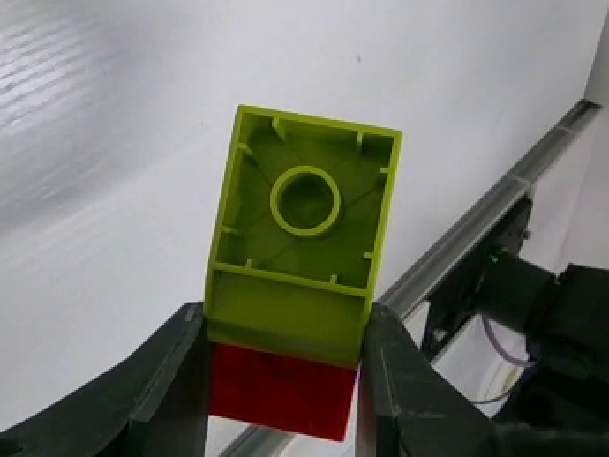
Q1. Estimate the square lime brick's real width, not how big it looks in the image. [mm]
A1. 32mm

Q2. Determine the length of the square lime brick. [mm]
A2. 47mm

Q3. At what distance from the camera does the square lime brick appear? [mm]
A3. 137mm

